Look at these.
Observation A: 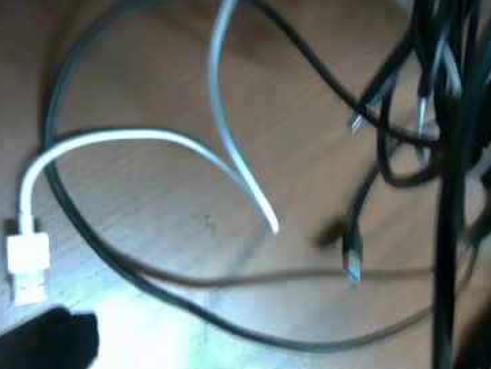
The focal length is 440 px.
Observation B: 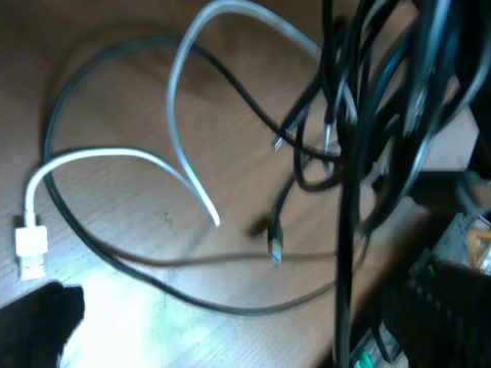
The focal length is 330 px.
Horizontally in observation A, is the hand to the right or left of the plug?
right
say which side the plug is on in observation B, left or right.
left
